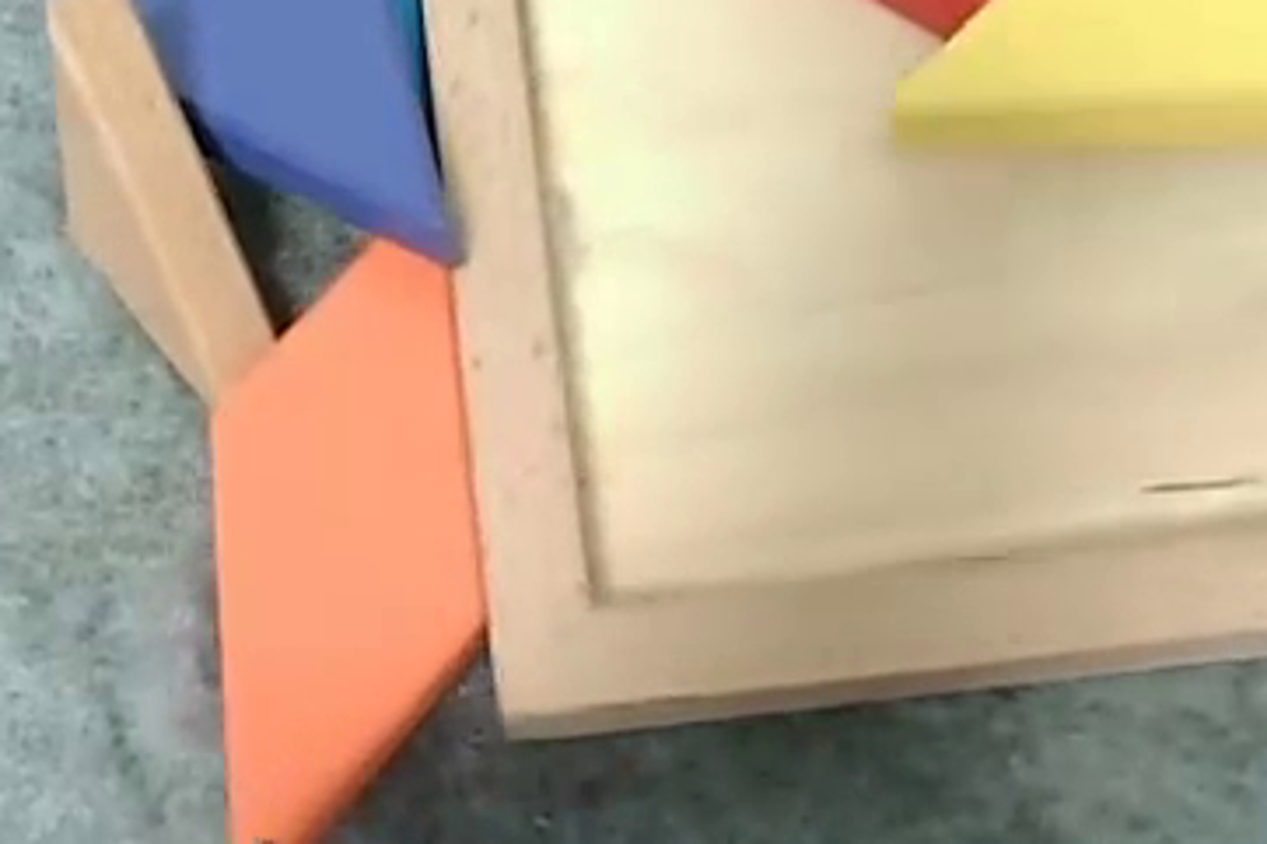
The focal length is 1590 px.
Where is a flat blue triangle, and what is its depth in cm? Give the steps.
Position in the image: (285, 26)
Edge pixels: (170, 79), (397, 20)
Apparent span = sqrt((397 - 170)**2 + (79 - 20)**2) = 235 px
Real span ~ 2.2 cm
Distance = focal length * real span / apparent span = 1590 * 2.2 / 235 = 14.9 cm
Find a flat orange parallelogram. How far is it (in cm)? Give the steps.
Position in the image: (344, 555)
Edge pixels: (339, 279), (357, 793)
Apparent span = sqrt((357 - 339)**2 + (793 - 279)**2) = 514 px
Real span ~ 4.7 cm
Distance = focal length * real span / apparent span = 1590 * 4.7 / 514 = 14.5 cm
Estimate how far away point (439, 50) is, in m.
0.151
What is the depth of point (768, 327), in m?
0.144
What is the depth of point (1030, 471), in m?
0.137
